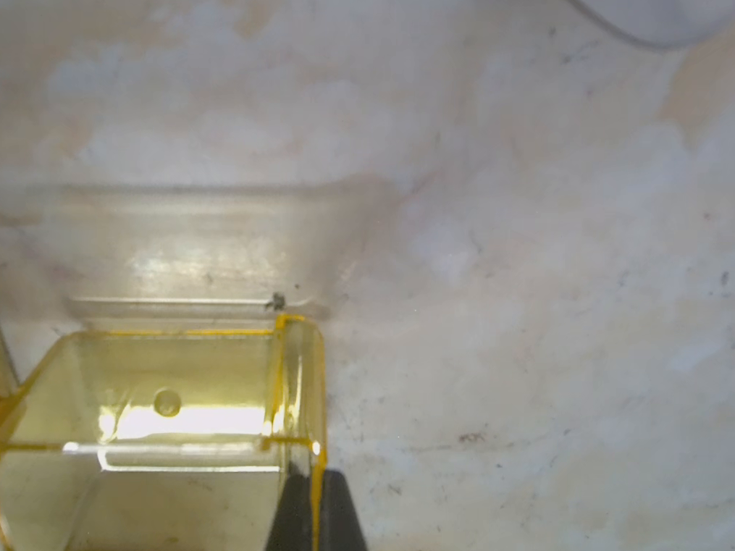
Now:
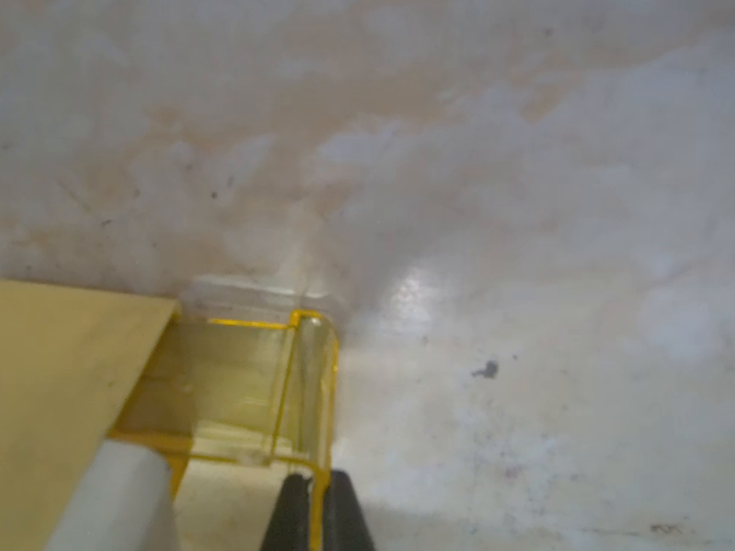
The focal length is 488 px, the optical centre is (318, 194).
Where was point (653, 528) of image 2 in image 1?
[461, 440]
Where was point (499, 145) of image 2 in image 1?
[224, 66]
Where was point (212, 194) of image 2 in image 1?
out of view
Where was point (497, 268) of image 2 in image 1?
[257, 196]
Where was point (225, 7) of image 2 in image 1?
out of view
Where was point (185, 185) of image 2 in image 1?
out of view
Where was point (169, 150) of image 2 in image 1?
out of view
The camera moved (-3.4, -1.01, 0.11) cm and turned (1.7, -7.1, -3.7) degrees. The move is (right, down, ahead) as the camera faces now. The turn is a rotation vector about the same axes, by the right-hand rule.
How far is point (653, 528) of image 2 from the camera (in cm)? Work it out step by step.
Match in image 1: (461, 440)
Lens distortion: small, but non-square pixels can throw off triangulation
Depth ≈ 12.1 cm
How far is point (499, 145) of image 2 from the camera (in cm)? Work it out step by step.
Match in image 1: (224, 66)
Lens distortion: small, but non-square pixels can throw off triangulation
Depth ≈ 8.1 cm
